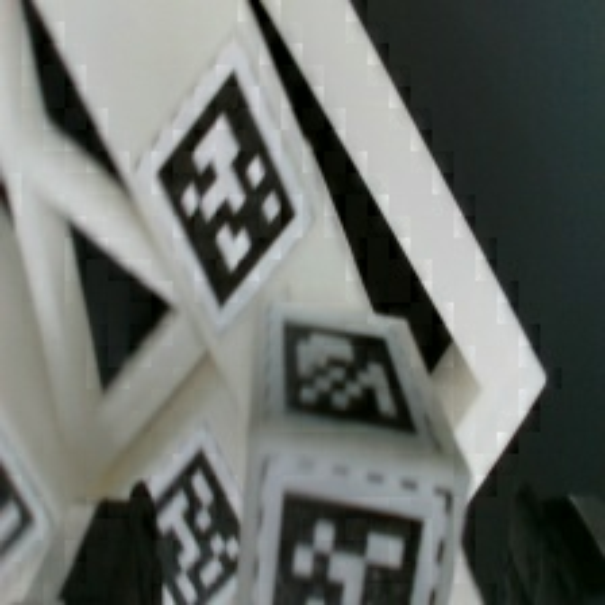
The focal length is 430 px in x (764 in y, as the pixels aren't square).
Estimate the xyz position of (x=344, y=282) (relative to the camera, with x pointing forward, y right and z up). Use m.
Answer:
(0.100, 0.009, 0.002)

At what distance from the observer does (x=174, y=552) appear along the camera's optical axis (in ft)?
0.339

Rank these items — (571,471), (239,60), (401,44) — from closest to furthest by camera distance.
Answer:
(239,60) < (401,44) < (571,471)

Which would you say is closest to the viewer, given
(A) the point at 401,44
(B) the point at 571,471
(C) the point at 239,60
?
(C) the point at 239,60

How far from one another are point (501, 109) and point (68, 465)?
179 mm

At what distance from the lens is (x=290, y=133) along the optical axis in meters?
0.094

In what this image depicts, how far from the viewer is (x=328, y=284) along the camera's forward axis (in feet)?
0.326

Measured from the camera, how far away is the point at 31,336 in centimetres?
10.6

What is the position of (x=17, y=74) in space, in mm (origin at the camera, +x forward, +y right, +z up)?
(99, -67, 29)

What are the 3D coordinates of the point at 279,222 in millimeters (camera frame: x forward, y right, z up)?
(96, -6, 10)

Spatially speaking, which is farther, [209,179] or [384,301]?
[384,301]

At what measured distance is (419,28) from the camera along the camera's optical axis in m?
0.178

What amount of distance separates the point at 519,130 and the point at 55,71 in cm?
19.3

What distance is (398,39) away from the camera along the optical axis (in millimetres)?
178

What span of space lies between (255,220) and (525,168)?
0.485 ft

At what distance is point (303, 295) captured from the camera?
99 millimetres

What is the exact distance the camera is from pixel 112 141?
0.093 metres

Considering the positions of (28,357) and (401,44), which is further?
(401,44)

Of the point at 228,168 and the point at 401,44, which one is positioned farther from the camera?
the point at 401,44

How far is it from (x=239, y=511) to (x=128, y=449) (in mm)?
30

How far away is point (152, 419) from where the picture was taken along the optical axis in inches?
4.17

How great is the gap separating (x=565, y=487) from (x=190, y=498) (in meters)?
0.209
